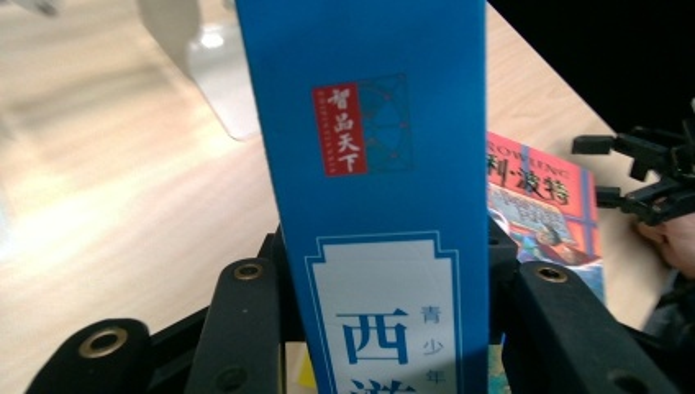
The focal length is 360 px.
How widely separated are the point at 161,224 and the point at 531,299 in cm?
27.5

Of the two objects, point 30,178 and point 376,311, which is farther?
point 30,178

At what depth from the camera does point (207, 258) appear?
27.5 cm

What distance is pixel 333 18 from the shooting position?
0.05 metres

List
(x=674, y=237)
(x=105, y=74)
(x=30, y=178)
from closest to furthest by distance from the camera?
(x=30, y=178) → (x=105, y=74) → (x=674, y=237)

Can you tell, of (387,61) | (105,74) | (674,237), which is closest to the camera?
(387,61)

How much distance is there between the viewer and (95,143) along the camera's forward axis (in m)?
0.29

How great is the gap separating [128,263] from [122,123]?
122mm

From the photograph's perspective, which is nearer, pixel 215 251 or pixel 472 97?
pixel 472 97

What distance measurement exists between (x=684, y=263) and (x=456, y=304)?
475mm

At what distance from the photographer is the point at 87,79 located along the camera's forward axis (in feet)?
1.01

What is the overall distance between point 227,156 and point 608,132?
1.673ft

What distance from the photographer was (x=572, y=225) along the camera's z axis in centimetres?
30.1

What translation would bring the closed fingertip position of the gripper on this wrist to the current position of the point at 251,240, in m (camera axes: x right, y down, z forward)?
(-0.087, 0.028, 0.177)

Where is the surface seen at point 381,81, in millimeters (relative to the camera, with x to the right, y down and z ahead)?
(5, -17, 53)

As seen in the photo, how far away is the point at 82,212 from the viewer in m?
0.26

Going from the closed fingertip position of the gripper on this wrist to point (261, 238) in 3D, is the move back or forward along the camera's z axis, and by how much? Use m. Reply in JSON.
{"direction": "forward", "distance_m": 0.180}

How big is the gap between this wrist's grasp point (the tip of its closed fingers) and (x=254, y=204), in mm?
209

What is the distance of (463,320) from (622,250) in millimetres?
448

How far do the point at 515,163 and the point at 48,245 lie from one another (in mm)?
365

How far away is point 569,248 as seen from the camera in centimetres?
28.9

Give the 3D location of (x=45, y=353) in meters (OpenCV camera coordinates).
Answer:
(-0.191, 0.099, 0.224)

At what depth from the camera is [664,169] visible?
1.196 feet

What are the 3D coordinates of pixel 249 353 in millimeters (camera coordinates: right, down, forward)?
(-15, 24, 54)

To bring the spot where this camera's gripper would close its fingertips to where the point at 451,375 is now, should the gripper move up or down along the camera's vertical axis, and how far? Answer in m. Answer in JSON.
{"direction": "down", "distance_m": 0.028}

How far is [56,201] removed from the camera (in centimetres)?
26.1

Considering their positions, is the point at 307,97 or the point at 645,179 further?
the point at 645,179
